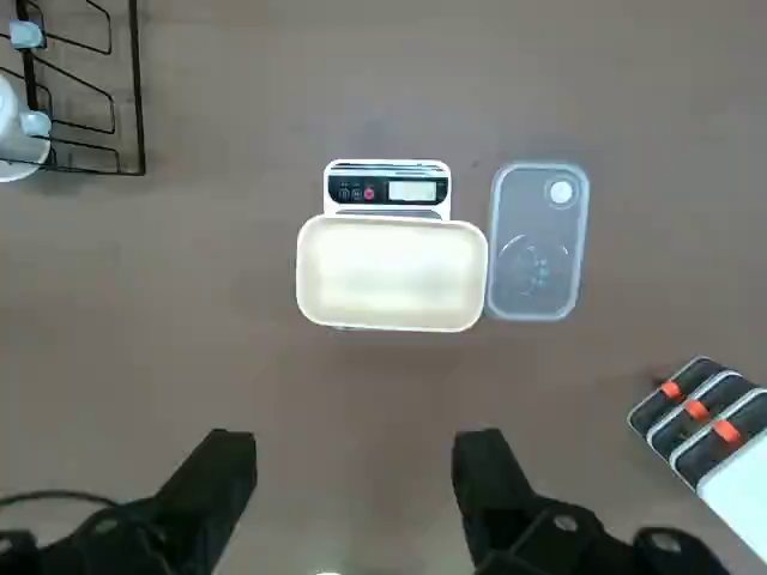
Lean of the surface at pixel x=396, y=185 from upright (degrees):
89
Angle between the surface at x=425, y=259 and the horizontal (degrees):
12
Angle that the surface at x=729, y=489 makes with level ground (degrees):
5
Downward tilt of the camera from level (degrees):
79
